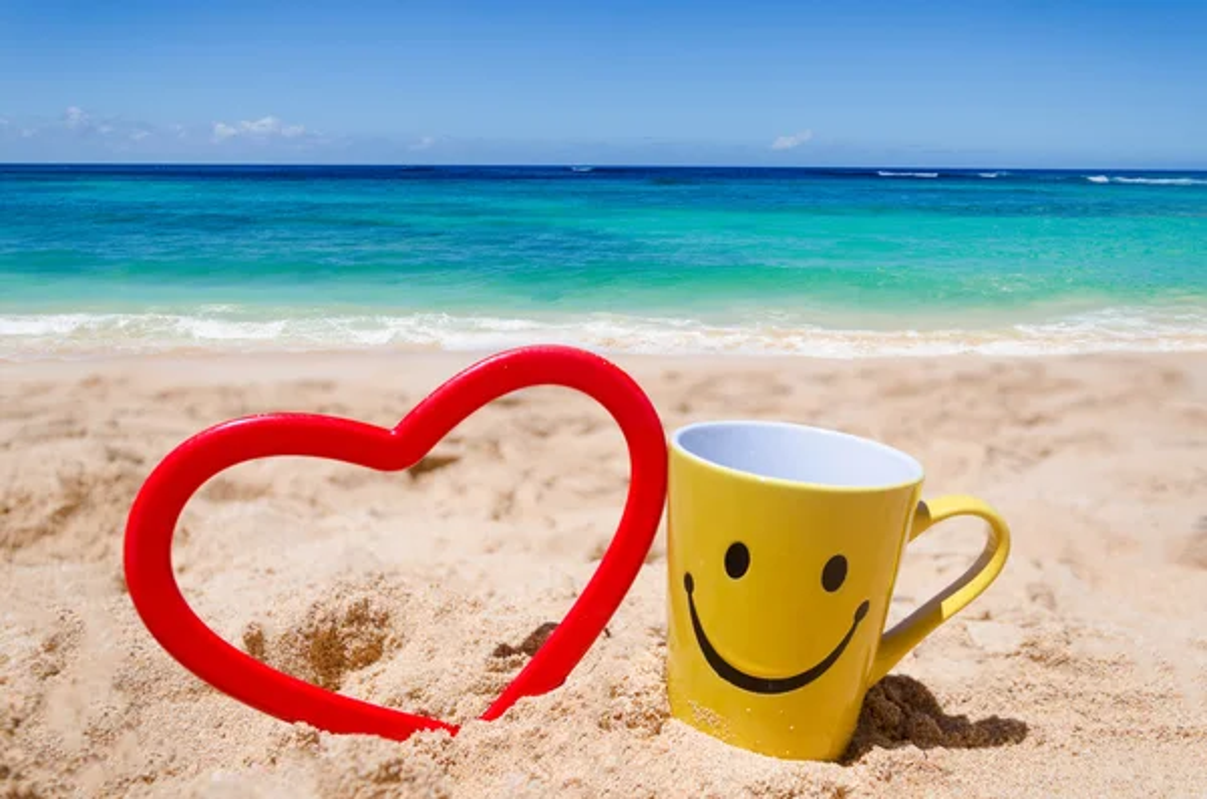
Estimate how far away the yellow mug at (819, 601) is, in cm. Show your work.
Opposite edges: (667, 554), (1009, 554)
Real size ≈ 10.6 cm
Apparent size = 1009 − 667 = 342 px
Focal length ≈ 980 px
Distance from the camera = focal length × real size / apparent size = 980 × 10.6 / 342 = 30.4 cm
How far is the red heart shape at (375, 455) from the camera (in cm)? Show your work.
Opposite edges: (130, 601), (668, 461)
Real size ≈ 17.8 cm
Apparent size = √((668 − 130)² + (601 − 461)²) = 556 px
Distance from the camera = focal length × real size / apparent size = 980 × 17.8 / 556 = 31.4 cm
